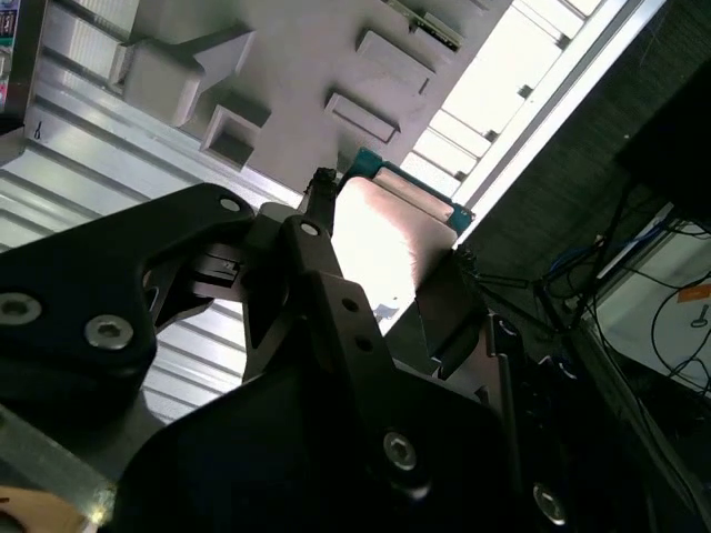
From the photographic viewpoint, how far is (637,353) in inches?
56.42

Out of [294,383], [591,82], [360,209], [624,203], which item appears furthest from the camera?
[624,203]

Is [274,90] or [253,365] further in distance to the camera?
[274,90]

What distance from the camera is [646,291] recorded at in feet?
4.22

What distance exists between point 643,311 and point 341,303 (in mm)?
1532

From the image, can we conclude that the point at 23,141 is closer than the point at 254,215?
No

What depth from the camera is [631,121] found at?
3.799ft

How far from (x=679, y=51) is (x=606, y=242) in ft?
1.61

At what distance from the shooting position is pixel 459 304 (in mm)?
133

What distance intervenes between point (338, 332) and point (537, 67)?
1.053ft

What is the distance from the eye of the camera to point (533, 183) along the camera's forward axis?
1.26 metres

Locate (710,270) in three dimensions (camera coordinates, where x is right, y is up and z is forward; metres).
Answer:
(1.012, -0.017, 1.235)

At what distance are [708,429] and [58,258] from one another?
222.4 centimetres

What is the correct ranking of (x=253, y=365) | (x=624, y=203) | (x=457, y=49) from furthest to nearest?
(x=624, y=203), (x=457, y=49), (x=253, y=365)

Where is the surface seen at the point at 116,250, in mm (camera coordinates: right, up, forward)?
(-42, 2, 77)

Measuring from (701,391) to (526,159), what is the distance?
5.454 feet

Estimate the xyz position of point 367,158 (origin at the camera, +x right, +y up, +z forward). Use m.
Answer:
(0.004, 0.032, 0.133)

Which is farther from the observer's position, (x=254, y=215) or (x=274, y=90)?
(x=274, y=90)

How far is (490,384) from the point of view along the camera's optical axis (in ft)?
0.32

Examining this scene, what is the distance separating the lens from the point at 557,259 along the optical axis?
139.0 cm

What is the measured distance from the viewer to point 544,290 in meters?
1.28

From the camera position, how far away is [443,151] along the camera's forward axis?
35.8cm

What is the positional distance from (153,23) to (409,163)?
0.21 meters
